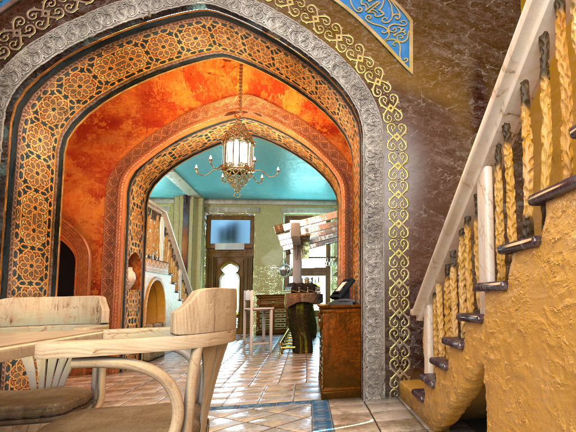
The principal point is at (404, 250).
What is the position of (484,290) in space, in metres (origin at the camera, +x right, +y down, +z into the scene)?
(0.47, 0.23, 2.76)

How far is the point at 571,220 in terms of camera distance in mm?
1906

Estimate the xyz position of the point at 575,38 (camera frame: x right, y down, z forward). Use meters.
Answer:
(0.71, -0.89, 2.02)

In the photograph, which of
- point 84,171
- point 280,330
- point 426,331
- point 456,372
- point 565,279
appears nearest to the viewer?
point 565,279

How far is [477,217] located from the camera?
3.10 metres

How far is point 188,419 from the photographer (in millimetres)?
1670

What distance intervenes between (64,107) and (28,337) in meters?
5.01

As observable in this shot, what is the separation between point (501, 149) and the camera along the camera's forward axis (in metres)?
2.91

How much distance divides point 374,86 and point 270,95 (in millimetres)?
3509

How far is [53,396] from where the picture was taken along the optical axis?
2.41 m

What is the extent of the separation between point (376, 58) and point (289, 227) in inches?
188

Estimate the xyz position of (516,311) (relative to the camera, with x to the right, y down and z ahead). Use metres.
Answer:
(0.57, 0.31, 2.40)

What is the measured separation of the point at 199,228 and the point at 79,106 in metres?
9.80

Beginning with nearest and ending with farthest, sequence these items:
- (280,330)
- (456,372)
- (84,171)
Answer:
(456,372), (84,171), (280,330)

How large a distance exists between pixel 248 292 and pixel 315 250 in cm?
623

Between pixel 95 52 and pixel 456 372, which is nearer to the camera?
pixel 456 372

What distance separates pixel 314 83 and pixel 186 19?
156cm

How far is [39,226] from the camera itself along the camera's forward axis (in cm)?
541

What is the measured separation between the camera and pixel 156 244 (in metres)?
9.99

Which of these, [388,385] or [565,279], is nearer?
[565,279]

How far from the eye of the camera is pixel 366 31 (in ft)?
18.7

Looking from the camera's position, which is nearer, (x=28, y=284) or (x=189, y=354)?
(x=189, y=354)

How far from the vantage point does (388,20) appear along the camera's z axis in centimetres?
577
